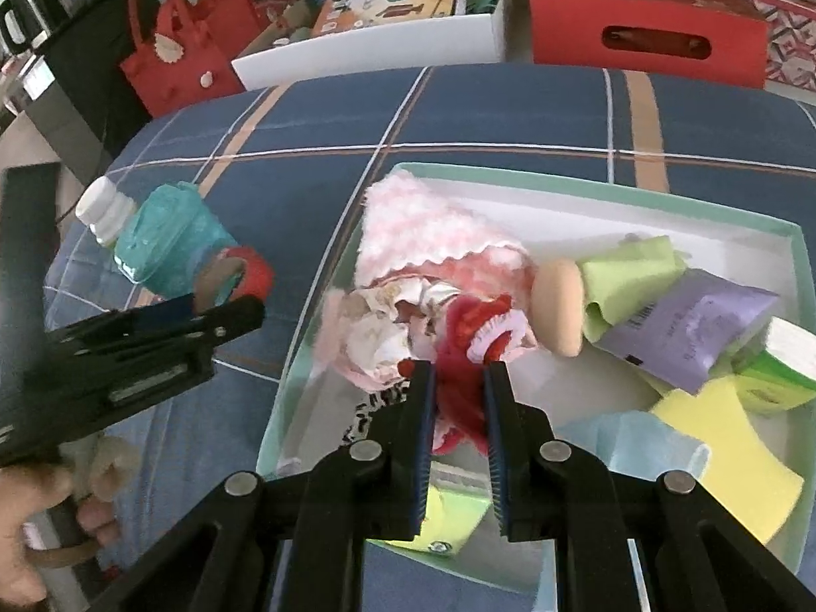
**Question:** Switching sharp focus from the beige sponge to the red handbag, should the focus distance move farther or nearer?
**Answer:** Farther.

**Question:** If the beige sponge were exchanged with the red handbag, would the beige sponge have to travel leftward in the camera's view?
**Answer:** Yes.

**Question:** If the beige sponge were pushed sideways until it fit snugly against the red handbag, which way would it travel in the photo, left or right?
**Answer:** Left.

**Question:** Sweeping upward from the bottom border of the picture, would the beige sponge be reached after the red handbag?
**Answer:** No.

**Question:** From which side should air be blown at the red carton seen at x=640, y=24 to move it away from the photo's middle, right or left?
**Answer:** Left.

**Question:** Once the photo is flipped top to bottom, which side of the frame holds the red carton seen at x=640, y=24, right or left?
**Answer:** Right.

